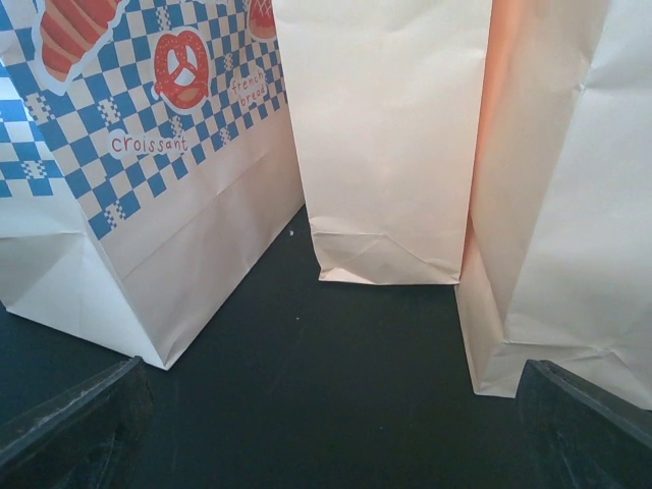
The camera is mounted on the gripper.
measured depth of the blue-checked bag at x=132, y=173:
9in.
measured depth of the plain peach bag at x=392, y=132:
9in.
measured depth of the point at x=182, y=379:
10in.
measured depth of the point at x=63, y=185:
10in.
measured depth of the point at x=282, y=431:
9in.
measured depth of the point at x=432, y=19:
8in.
